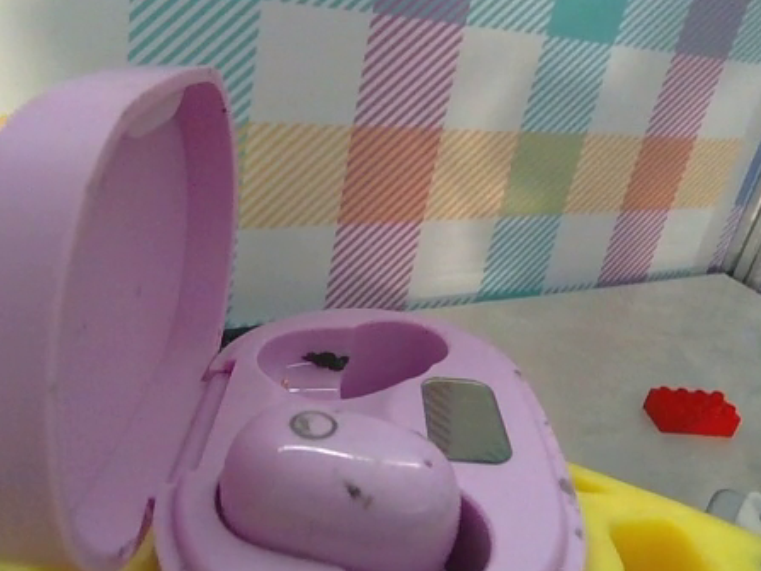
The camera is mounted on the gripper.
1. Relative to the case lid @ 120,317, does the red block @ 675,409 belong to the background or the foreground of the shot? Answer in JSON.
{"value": "the background"}
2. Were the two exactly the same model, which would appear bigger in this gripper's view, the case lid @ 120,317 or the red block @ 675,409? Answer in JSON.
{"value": "the case lid"}
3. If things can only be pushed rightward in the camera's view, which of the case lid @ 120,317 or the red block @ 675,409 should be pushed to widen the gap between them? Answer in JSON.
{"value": "the red block"}
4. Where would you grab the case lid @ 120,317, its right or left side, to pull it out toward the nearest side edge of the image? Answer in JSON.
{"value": "left"}
